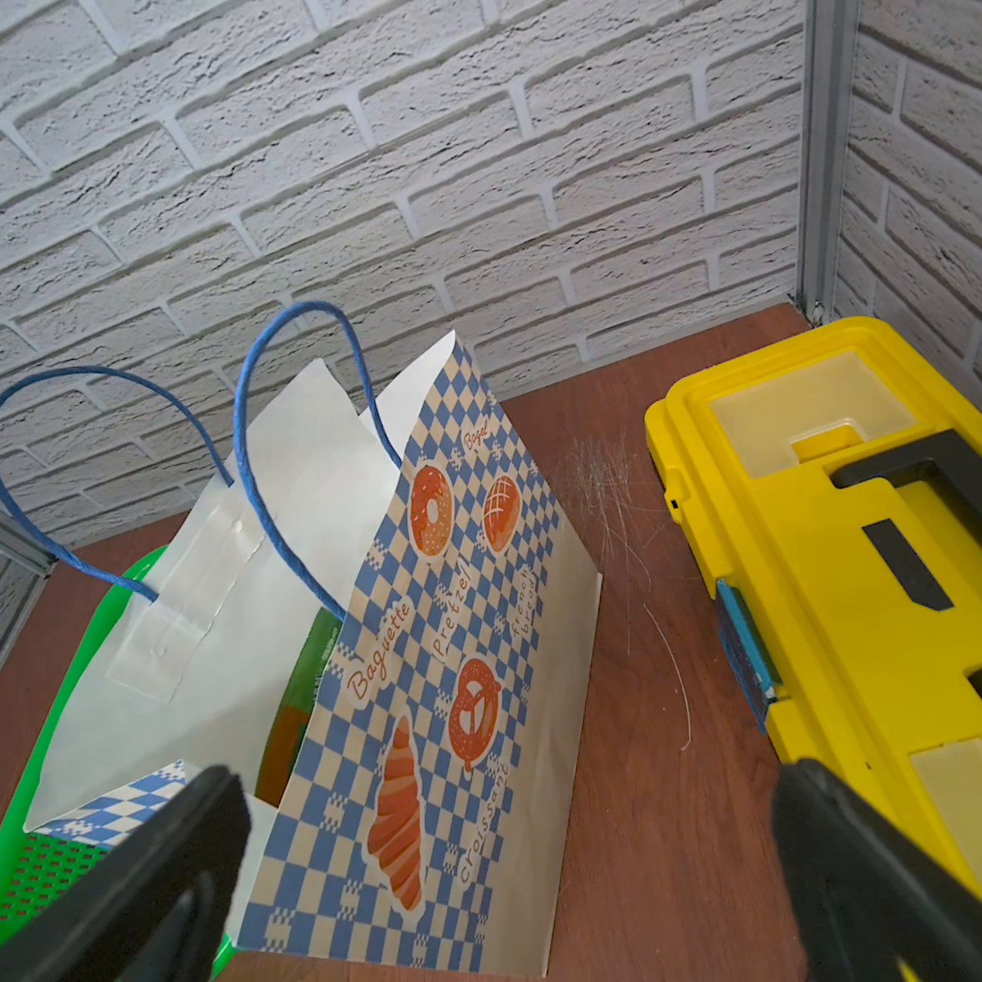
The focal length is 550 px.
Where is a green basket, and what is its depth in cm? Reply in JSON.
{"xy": [30, 864], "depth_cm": 48.3}
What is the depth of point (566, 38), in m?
0.51
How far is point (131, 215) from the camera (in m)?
0.57
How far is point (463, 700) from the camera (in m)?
0.30
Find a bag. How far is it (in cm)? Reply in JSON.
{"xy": [412, 693], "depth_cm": 26.6}
